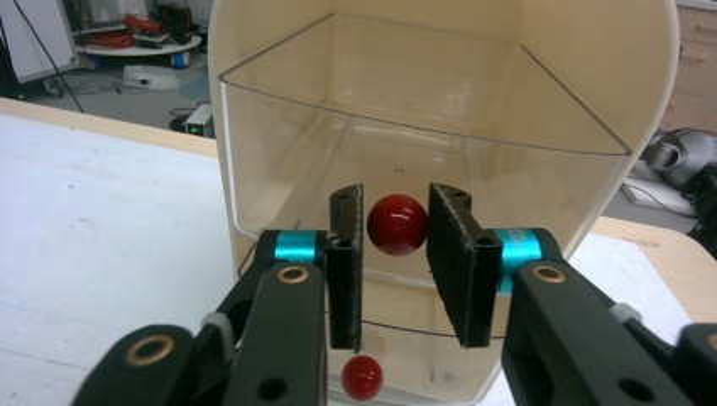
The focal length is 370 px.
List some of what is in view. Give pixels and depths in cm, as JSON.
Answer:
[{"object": "red knob", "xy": [398, 224], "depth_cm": 10.8}, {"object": "box", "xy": [592, 83], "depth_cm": 13.2}]

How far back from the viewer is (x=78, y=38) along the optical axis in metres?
2.24

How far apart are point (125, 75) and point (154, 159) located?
2.34m

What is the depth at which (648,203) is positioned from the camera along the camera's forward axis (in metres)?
1.62

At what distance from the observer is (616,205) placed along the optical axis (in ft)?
5.22

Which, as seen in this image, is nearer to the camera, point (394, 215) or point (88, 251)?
point (394, 215)

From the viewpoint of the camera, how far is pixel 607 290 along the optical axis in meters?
0.29

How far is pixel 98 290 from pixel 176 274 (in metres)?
0.04

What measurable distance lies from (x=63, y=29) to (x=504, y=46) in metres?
2.57

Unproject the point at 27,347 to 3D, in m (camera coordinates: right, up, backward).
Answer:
(-0.177, -0.078, -0.196)

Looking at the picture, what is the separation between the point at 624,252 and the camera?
0.34 m

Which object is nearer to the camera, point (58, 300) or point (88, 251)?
point (58, 300)

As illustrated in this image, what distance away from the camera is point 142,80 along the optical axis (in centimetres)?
221.2

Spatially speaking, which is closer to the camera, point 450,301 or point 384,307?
point 450,301

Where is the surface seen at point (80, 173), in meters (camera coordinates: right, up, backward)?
(-0.251, 0.026, -0.329)

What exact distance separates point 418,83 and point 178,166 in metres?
0.25

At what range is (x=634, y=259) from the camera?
330mm

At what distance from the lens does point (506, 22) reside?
0.22 meters
